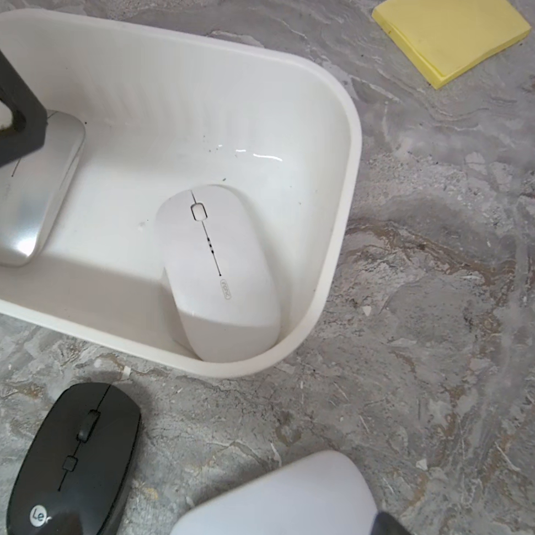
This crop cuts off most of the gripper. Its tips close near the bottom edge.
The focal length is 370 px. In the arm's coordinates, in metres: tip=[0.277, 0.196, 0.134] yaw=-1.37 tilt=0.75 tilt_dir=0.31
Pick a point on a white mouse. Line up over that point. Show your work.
White mouse: at (276, 533)
Where the gripper would land: (247, 483)
Gap right in the image ≈ 0.014 m
Gap up in the image ≈ -0.022 m
Image right, in the arm's axes = (cos(yaw), sin(yaw)) = (cos(-1.37), sin(-1.37)) = (0.199, -0.980)
Image up, in the arm's axes = (-sin(yaw), cos(yaw)) = (0.980, 0.199)
Move = gap right × image right + gap up × image up = 0.014 × (0.199, -0.980) + (-0.022) × (0.980, 0.199) = (-0.019, -0.018) m
Goal = tip + move = (0.277, 0.196) + (-0.019, -0.018) = (0.258, 0.178) m
Distance to move = √((-0.019)² + (-0.018)²) = 0.026 m
Lined up before the move (within 0.02 m)? 0.026 ≥ 0.02, so no
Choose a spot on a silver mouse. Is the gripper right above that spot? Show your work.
Silver mouse: at (27, 201)
Where the gripper would land: (247, 483)
Gap right in the image ≈ -0.144 m
Gap up in the image ≈ 0.160 m
Image right, in the arm's axes = (cos(yaw), sin(yaw)) = (cos(-1.37), sin(-1.37)) = (0.199, -0.980)
Image up, in the arm's axes = (-sin(yaw), cos(yaw)) = (0.980, 0.199)
Move = gap right × image right + gap up × image up = -0.144 × (0.199, -0.980) + 0.160 × (0.980, 0.199) = (0.128, 0.173) m
Goal = tip + move = (0.277, 0.196) + (0.128, 0.173) = (0.405, 0.369) m
Distance to move = √(0.128² + 0.173²) = 0.215 m
Lined up (within 0.02 m)? 0.215 ≥ 0.02, so no
